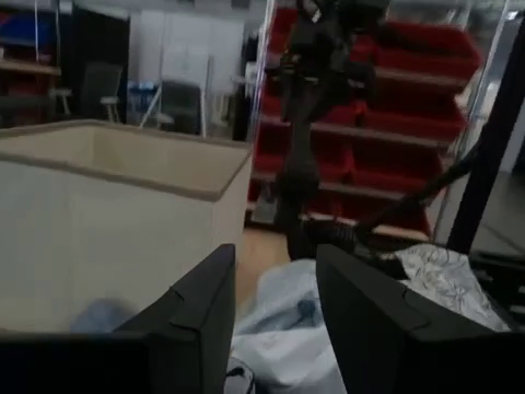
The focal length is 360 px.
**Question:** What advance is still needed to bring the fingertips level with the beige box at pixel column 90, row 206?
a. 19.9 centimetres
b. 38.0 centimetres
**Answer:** a.

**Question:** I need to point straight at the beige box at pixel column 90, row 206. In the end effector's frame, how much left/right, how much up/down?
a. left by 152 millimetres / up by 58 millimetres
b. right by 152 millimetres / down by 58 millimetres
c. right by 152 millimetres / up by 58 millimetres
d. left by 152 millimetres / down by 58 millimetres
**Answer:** d.

